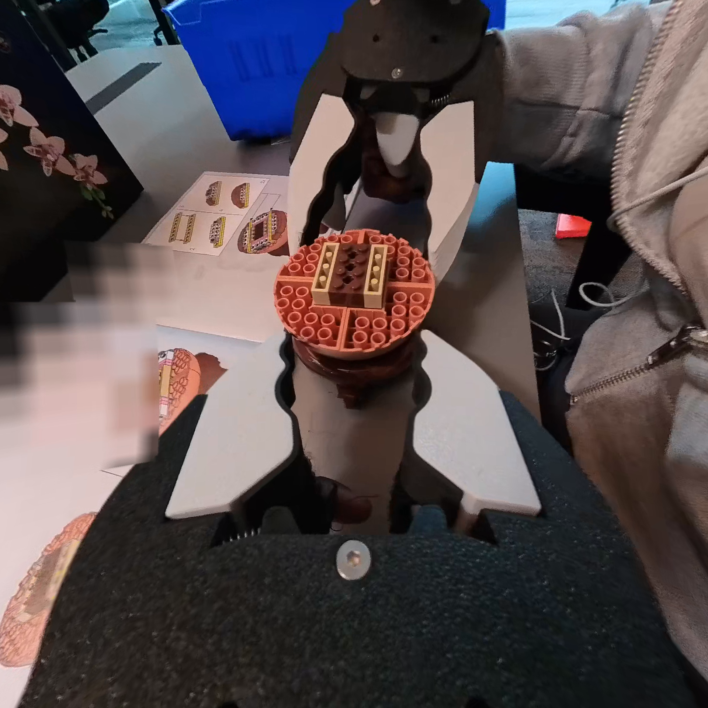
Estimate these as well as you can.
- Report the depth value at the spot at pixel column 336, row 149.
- 6.4 in
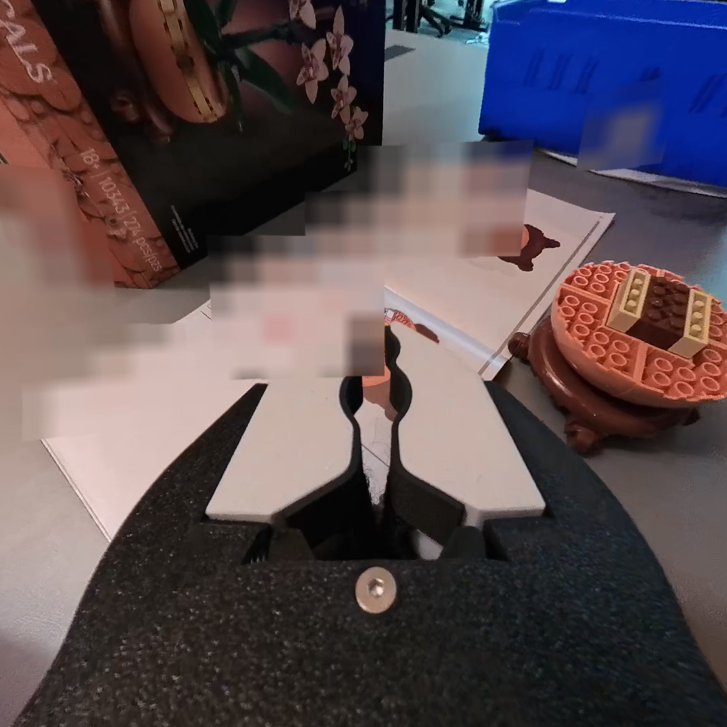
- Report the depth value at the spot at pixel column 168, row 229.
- 9.0 in
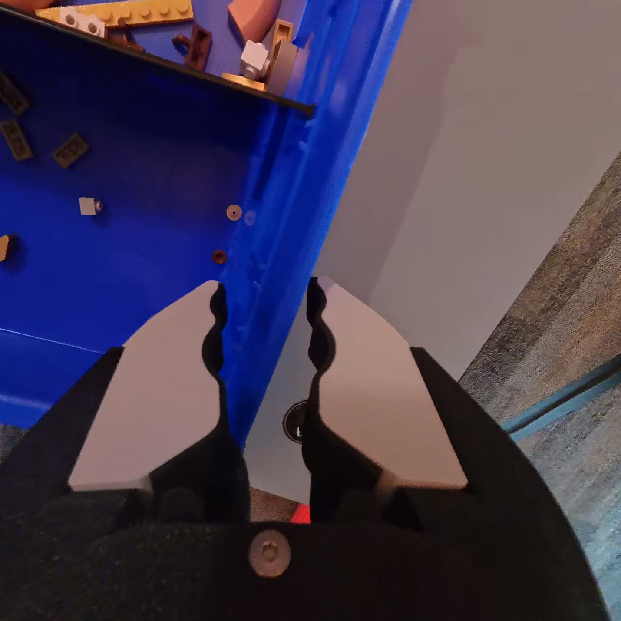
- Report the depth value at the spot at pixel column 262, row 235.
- 5.3 in
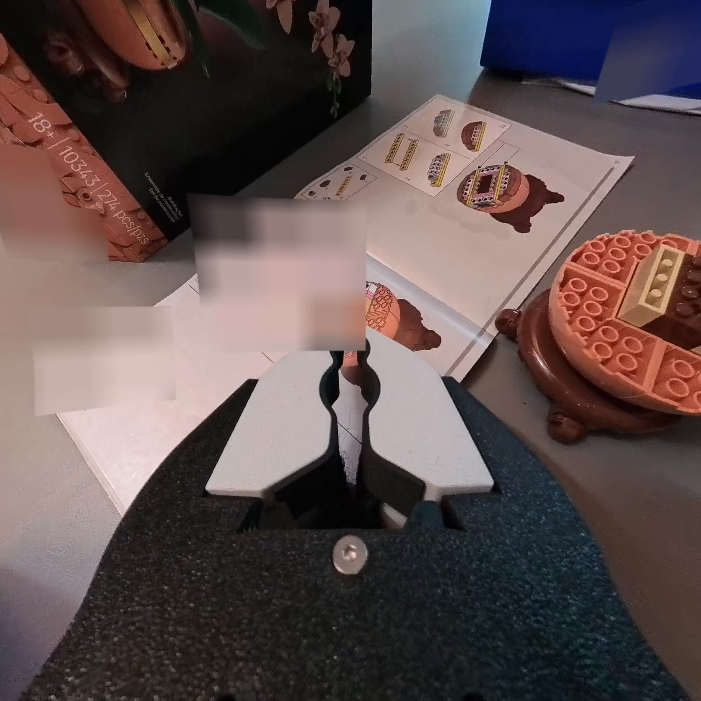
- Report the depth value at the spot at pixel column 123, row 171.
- 6.7 in
